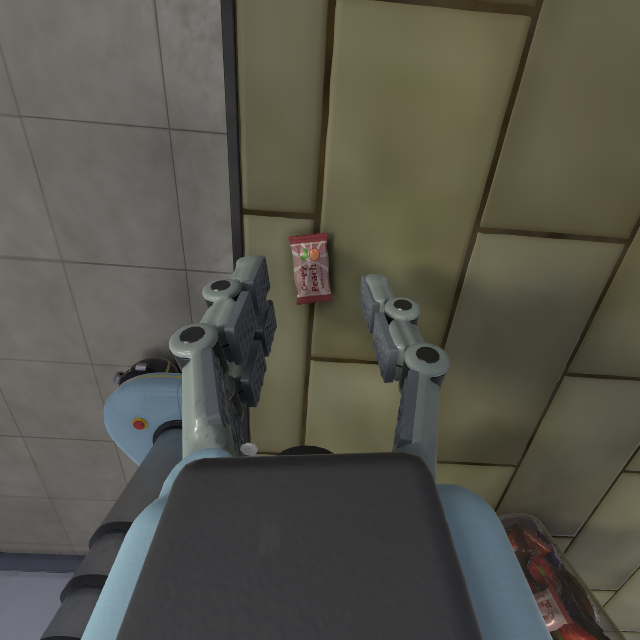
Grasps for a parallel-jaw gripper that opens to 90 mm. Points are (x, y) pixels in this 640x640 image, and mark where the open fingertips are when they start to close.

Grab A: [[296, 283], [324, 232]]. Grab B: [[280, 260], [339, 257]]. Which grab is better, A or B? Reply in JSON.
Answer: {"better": "B", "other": "slips"}

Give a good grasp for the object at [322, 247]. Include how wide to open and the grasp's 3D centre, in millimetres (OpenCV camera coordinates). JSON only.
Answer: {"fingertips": [[277, 271], [346, 265]], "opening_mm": 44, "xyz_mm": [-5, -33, 183]}

